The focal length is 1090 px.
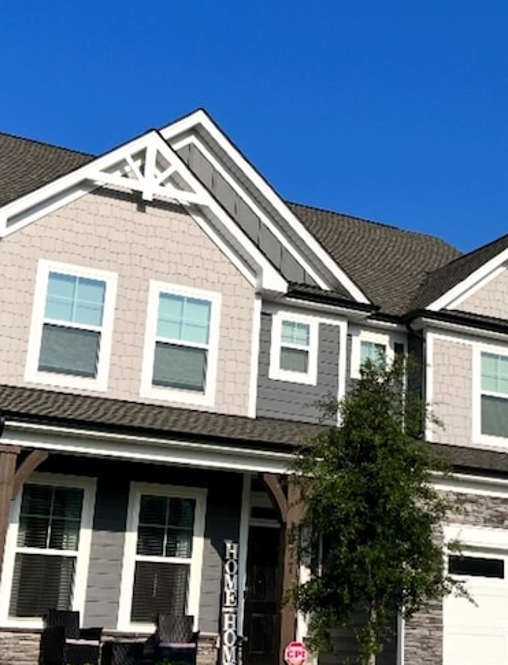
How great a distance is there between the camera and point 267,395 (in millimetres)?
17760

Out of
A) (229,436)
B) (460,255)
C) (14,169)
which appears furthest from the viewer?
(460,255)

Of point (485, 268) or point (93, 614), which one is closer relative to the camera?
point (93, 614)

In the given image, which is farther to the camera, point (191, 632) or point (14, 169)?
point (14, 169)

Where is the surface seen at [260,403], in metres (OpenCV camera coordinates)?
(0.11, 1.15, 17.67)

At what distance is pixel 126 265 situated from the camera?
1673 centimetres

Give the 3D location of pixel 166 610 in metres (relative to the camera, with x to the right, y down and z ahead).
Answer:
(-1.25, 3.98, 15.79)

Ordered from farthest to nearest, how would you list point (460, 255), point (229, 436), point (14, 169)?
point (460, 255) > point (14, 169) > point (229, 436)

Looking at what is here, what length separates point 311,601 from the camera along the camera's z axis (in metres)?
9.88

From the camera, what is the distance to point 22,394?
49.1ft

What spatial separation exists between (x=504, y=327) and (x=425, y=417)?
9.43 metres

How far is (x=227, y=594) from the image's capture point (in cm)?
1599

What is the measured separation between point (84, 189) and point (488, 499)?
782cm

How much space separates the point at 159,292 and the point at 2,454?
4225 mm

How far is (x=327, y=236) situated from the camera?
22778 mm

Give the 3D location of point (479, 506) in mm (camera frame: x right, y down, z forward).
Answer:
(3459, 2660, 16709)

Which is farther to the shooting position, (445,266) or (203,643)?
(445,266)

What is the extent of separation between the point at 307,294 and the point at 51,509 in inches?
219

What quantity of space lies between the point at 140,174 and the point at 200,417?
3994mm

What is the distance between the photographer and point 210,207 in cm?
1742

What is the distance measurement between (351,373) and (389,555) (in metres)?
9.56

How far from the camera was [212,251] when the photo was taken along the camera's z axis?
17408 millimetres

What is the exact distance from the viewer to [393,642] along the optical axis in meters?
16.1
